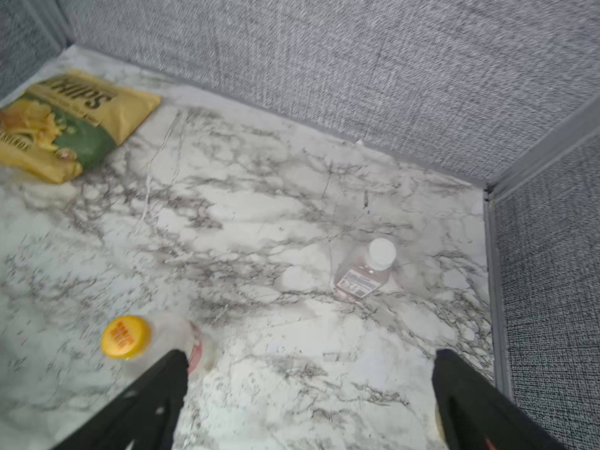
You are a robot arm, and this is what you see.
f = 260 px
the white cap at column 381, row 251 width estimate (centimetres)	3.9
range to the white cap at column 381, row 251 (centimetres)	35.9
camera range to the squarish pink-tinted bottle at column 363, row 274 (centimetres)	38.3
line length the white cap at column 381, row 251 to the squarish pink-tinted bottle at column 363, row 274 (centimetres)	4.8
